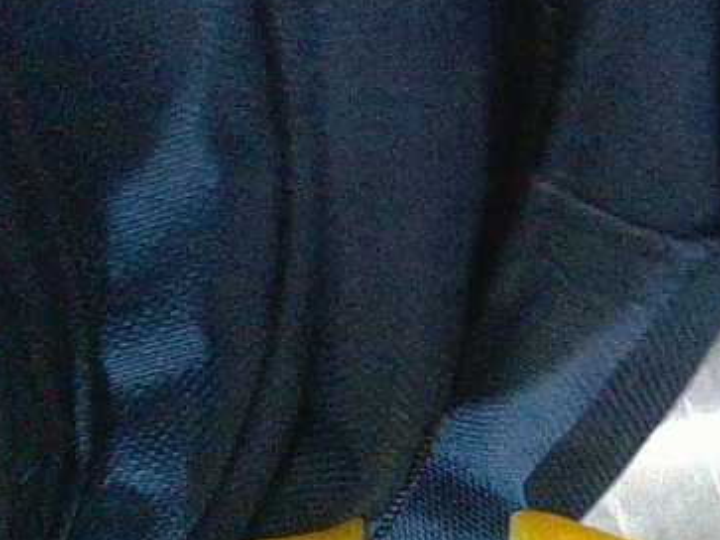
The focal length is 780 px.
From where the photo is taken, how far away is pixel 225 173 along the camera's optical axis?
0.098 metres

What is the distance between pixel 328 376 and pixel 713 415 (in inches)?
2.42

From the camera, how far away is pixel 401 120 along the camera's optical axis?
0.328ft

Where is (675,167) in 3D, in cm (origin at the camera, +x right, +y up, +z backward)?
(4.3, 1.4, -10.1)

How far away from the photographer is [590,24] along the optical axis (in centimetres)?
9.8

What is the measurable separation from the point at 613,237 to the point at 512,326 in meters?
0.019

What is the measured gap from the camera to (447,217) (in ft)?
0.340

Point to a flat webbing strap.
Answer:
(582, 400)

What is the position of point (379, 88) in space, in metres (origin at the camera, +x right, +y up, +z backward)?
(0.003, 0.023, -0.099)

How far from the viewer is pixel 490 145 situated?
10.4 centimetres

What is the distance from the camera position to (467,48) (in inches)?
3.90

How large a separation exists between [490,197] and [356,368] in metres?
0.030

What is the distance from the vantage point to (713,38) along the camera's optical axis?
9.7 centimetres

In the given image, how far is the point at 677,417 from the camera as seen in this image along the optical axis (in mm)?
118
